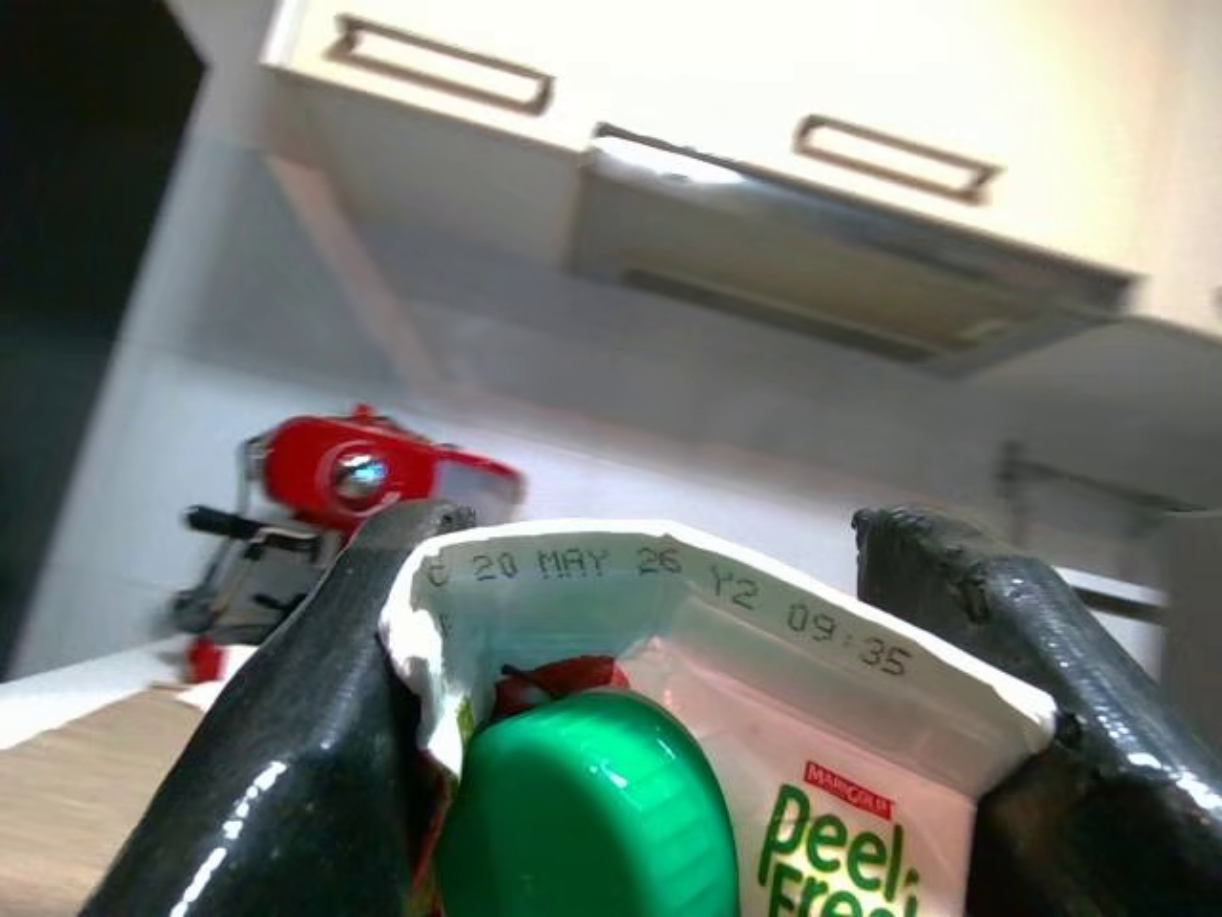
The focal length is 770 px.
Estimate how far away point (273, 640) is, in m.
0.064
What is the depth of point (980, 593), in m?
0.070
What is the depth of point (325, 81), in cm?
71.6
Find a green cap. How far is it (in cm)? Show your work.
Location: (587, 812)
Edge pixels: (455, 804), (724, 804)
Apparent size = 724 - 455 = 269 px
True size ~ 2.3 cm
Distance = focal length * true size / apparent size = 770 * 2.3 / 269 = 6.6 cm
